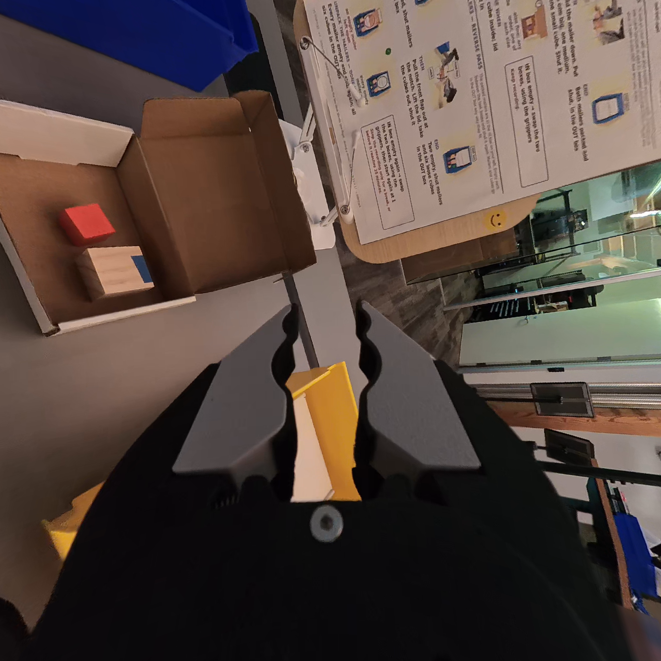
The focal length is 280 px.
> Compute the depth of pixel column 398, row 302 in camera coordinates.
261 cm
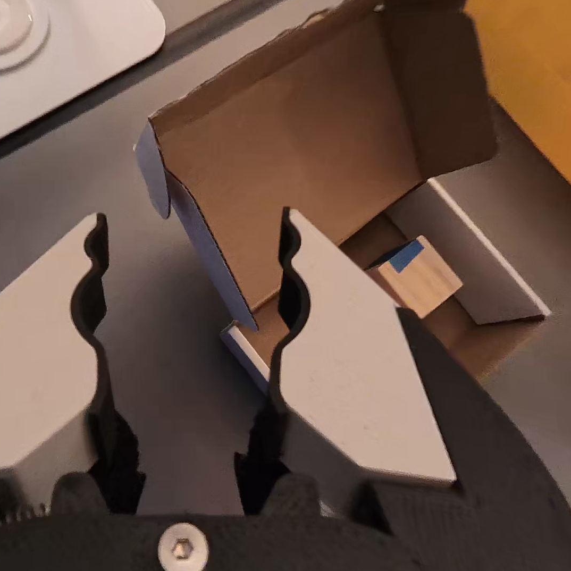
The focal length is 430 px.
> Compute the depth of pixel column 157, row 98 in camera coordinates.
29 cm
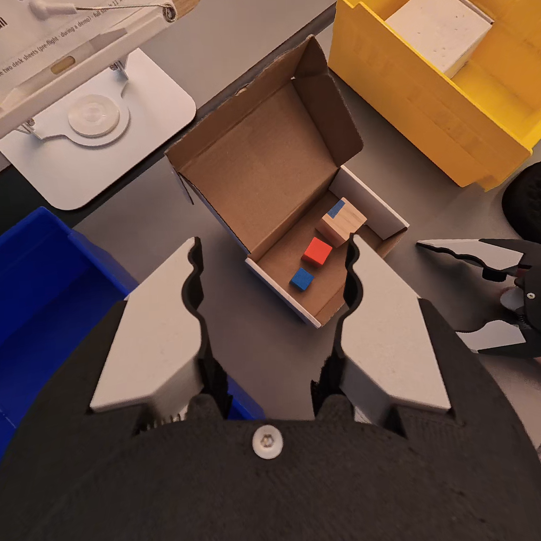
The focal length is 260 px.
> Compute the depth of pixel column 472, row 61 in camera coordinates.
39 cm
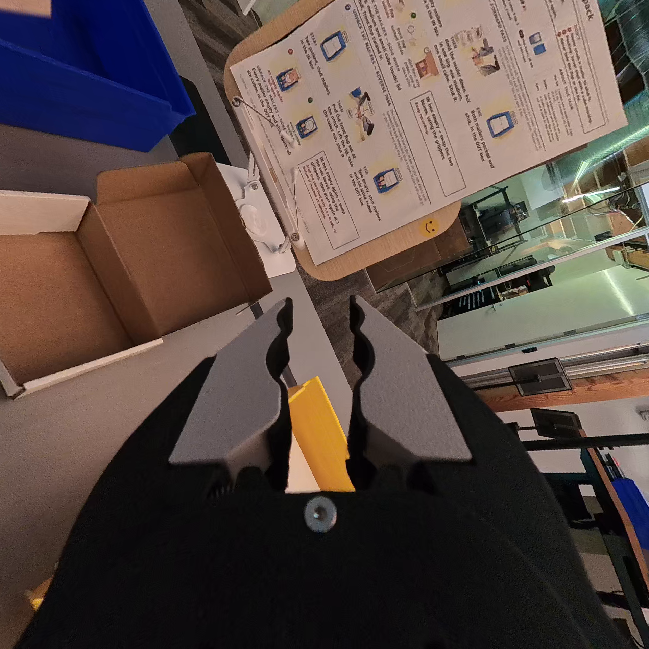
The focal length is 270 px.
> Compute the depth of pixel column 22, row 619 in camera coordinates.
20 cm
